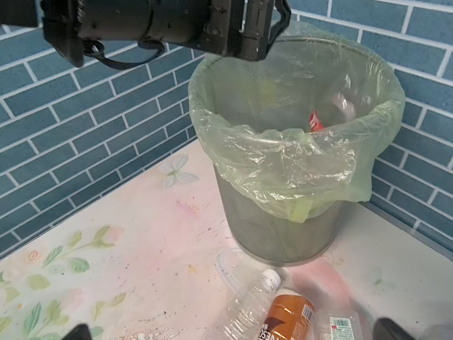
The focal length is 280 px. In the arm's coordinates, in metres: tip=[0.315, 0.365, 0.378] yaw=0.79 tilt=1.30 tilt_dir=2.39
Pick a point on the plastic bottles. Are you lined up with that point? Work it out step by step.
Plastic bottles: at (284, 338)
Going straight down, the gripper lands: below the picture
Gap right in the picture ≈ 0.050 m
Gap up in the picture ≈ 0.104 m
Picture right, in the arm's axes = (cos(yaw), sin(yaw)) = (cos(0.79), sin(0.79)) = (0.704, 0.710)
Picture up, in the arm's axes = (-sin(yaw), cos(yaw)) = (-0.710, 0.704)
Move = gap right × picture right + gap up × picture up = 0.050 × (0.704, 0.710) + 0.104 × (-0.710, 0.704) = (-0.039, 0.109) m
New position = tip + move = (0.315, 0.365) + (-0.039, 0.109) = (0.276, 0.474) m
Distance to move = √((-0.039)² + 0.109²) = 0.116 m
Lined up (within 0.02 m)? 0.116 ≥ 0.02, so no
